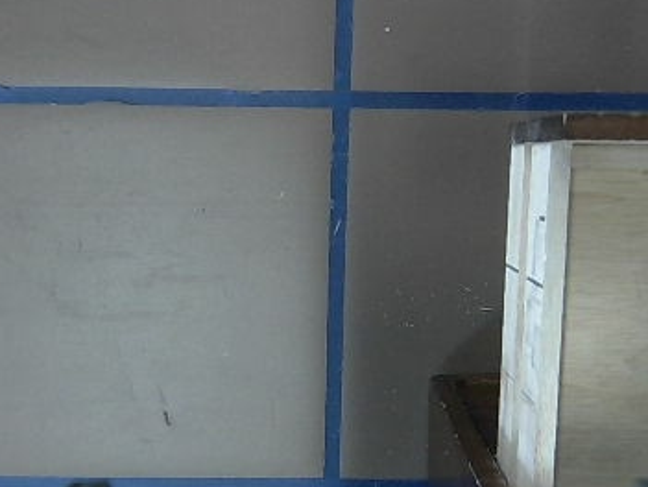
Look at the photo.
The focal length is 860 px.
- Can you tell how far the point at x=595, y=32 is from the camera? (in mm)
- about 488 millimeters
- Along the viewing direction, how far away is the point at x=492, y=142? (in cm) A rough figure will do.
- about 50 centimeters
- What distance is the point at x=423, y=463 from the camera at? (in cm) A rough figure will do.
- about 53 centimeters
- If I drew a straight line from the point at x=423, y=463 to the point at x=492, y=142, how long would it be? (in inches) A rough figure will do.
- about 8 inches
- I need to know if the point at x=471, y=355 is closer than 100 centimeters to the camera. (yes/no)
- yes
